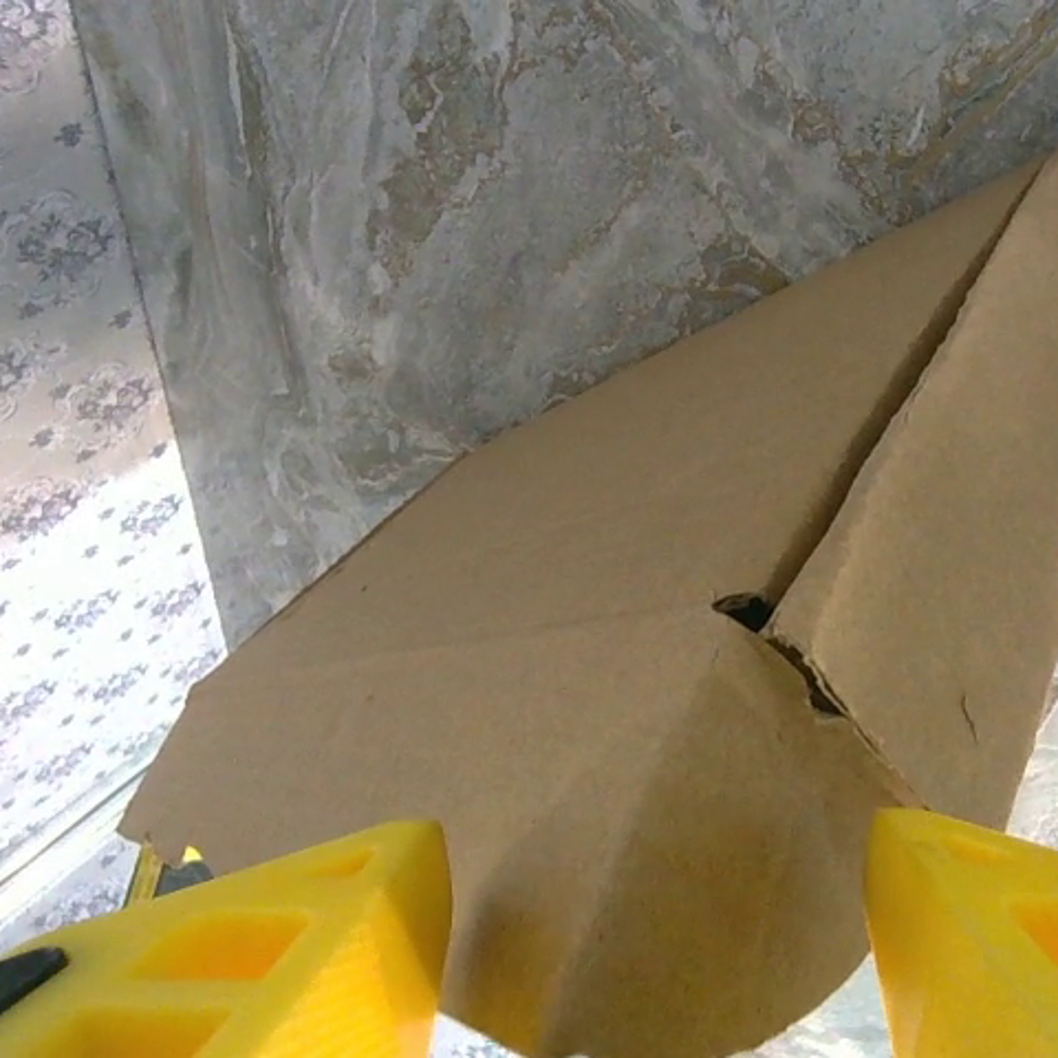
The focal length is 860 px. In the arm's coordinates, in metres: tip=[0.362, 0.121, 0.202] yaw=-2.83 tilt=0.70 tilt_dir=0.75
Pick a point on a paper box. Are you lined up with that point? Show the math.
Paper box: pixel (737, 605)
Going straight down, the gripper lands at: (658, 855)
Gap right in the image ≈ -0.011 m (measured parallel to the ground, though from here the point appears right of the landing spot)
Gap up in the image ≈ 0.006 m
Image right, in the arm's axes = (cos(yaw), sin(yaw)) = (cos(-2.83), sin(-2.83)) = (-0.952, -0.307)
Image up, in the arm's axes = (-sin(yaw), cos(yaw)) = (0.307, -0.952)
Move = gap right · image right + gap up · image up = -0.011 · (-0.952, -0.307) + 0.006 · (0.307, -0.952) = (0.012, -0.002) m
New position = tip + move = (0.362, 0.121) + (0.012, -0.002) = (0.374, 0.119) m
Distance to move = √(0.012² + (-0.002)²) = 0.012 m
Lined up (within 0.02 m)? 0.012 < 0.02, so yes
